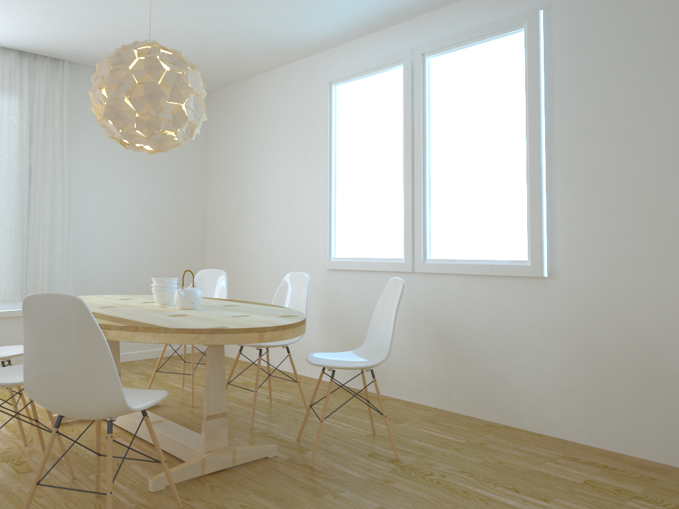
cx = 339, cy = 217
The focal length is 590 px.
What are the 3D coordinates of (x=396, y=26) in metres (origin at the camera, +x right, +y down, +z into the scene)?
(0.42, -1.40, 4.30)

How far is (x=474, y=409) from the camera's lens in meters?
3.69

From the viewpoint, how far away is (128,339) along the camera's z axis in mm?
2479

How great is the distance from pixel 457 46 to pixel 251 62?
205 centimetres

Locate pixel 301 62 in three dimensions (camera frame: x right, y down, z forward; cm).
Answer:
(-33, -135, 510)

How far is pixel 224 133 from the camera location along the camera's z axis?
19.6 feet

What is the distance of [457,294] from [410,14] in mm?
1968

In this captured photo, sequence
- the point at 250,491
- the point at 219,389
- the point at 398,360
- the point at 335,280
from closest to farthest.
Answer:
the point at 250,491 < the point at 219,389 < the point at 398,360 < the point at 335,280

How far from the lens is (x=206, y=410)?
9.08ft

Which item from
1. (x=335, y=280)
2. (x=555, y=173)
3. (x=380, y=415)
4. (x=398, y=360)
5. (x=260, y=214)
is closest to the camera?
(x=555, y=173)

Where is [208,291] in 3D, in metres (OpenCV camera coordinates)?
(-1.00, 0.56, 4.47)

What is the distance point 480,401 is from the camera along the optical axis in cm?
367

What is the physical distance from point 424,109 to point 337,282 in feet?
4.99

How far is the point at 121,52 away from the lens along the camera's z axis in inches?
123

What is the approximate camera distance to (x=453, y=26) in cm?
393

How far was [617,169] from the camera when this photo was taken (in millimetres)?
3117

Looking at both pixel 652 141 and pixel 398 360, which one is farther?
pixel 398 360

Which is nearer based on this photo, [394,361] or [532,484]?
[532,484]

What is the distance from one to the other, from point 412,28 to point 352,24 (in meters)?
0.44

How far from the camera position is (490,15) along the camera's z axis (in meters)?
3.73

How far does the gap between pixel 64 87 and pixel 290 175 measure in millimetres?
2121

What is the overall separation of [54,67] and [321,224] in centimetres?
274

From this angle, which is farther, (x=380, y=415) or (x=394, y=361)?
(x=394, y=361)
